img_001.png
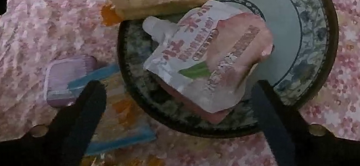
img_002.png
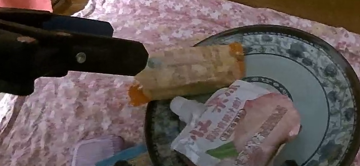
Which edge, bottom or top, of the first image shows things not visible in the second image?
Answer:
bottom
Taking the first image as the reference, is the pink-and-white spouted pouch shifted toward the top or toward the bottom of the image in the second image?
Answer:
toward the bottom
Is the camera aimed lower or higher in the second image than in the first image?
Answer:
higher
